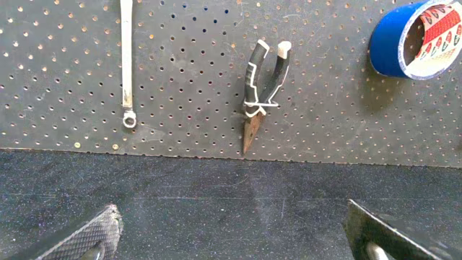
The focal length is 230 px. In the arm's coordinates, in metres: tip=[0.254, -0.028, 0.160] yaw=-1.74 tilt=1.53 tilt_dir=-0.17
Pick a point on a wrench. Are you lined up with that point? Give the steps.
Wrench: at (128, 121)
Going straight down, the gripper lands: below the image
Gap right in the image ≈ -0.141 m
Gap up in the image ≈ 0.220 m
Image right, in the arm's axes = (cos(yaw), sin(yaw)) = (cos(-1.74), sin(-1.74)) = (-0.168, -0.986)
Image up, in the arm's axes = (-sin(yaw), cos(yaw)) = (0.986, -0.168)
Move = gap right × image right + gap up × image up = -0.141 × (-0.168, -0.986) + 0.220 × (0.986, -0.168) = (0.241, 0.102) m
New position = tip + move = (0.254, -0.028) + (0.241, 0.102) = (0.495, 0.074) m
Distance to move = √(0.241² + 0.102²) = 0.262 m
Lined up (within 0.02 m)? 0.262 ≥ 0.02, so no
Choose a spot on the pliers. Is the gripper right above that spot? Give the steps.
Pliers: at (258, 101)
Going straight down, the gripper lands: below the image
Gap right in the image ≈ 0.035 m
Gap up in the image ≈ 0.231 m
Image right, in the arm's axes = (cos(yaw), sin(yaw)) = (cos(-1.74), sin(-1.74)) = (-0.168, -0.986)
Image up, in the arm's axes = (-sin(yaw), cos(yaw)) = (0.986, -0.168)
Move = gap right × image right + gap up × image up = 0.035 × (-0.168, -0.986) + 0.231 × (0.986, -0.168) = (0.222, -0.073) m
New position = tip + move = (0.254, -0.028) + (0.222, -0.073) = (0.476, -0.101) m
Distance to move = √(0.222² + (-0.073)²) = 0.234 m
Lined up (within 0.02 m)? 0.234 ≥ 0.02, so no
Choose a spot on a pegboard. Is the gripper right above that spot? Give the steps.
Pegboard: at (355, 116)
Going straight down, the gripper lands: below the image
Gap right in the image ≈ 0.197 m
Gap up in the image ≈ 0.279 m
Image right, in the arm's axes = (cos(yaw), sin(yaw)) = (cos(-1.74), sin(-1.74)) = (-0.168, -0.986)
Image up, in the arm's axes = (-sin(yaw), cos(yaw)) = (0.986, -0.168)
Move = gap right × image right + gap up × image up = 0.197 × (-0.168, -0.986) + 0.279 × (0.986, -0.168) = (0.242, -0.241) m
New position = tip + move = (0.254, -0.028) + (0.242, -0.241) = (0.496, -0.269) m
Distance to move = √(0.242² + (-0.241)²) = 0.342 m
Lined up (within 0.02 m)? 0.342 ≥ 0.02, so no
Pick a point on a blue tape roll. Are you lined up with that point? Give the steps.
Blue tape roll: at (393, 26)
Going straight down, the gripper lands: below the image
Gap right in the image ≈ 0.185 m
Gap up in the image ≈ 0.267 m
Image right, in the arm's axes = (cos(yaw), sin(yaw)) = (cos(-1.74), sin(-1.74)) = (-0.168, -0.986)
Image up, in the arm's axes = (-sin(yaw), cos(yaw)) = (0.986, -0.168)
Move = gap right × image right + gap up × image up = 0.185 × (-0.168, -0.986) + 0.267 × (0.986, -0.168) = (0.232, -0.227) m
New position = tip + move = (0.254, -0.028) + (0.232, -0.227) = (0.486, -0.255) m
Distance to move = √(0.232² + (-0.227)²) = 0.325 m
Lined up (within 0.02 m)? 0.325 ≥ 0.02, so no
